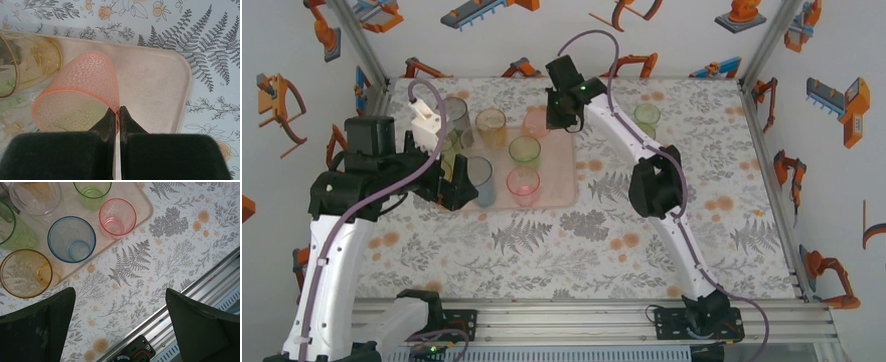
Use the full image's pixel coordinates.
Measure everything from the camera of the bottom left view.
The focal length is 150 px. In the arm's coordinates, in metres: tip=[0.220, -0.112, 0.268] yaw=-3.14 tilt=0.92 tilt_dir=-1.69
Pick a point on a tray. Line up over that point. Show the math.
Tray: pixel (140, 199)
Going straight down, the gripper lands at: (106, 283)
Error right in the picture ≈ 0.099 m
Error up in the picture ≈ 0.244 m
Picture right, in the arm's axes = (cos(yaw), sin(yaw)) = (cos(-3.14), sin(-3.14)) = (-1.000, -0.002)
Picture up, in the arm's axes = (-sin(yaw), cos(yaw)) = (0.002, -1.000)
Move = error right × picture right + error up × picture up = 0.099 × (-1.000, -0.002) + 0.244 × (0.002, -1.000) = (-0.099, -0.244) m
Goal = tip + move = (0.220, -0.112) + (-0.099, -0.244) = (0.121, -0.356) m
Length of the move = √((-0.099)² + (-0.244)²) = 0.263 m
Lined up to begin with (within 0.02 m)? 0.263 ≥ 0.02, so no
